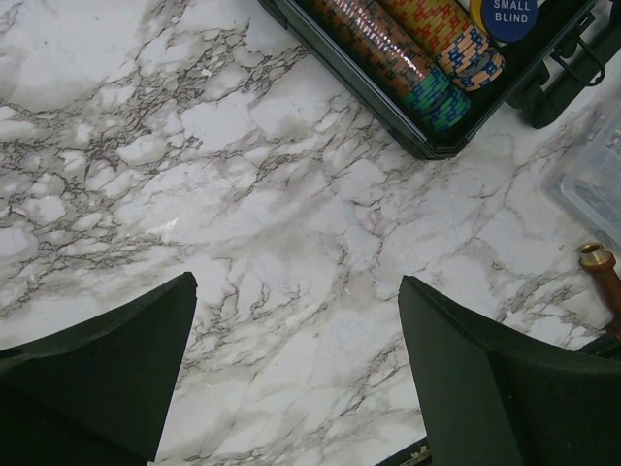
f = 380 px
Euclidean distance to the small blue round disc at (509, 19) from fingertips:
300 millimetres
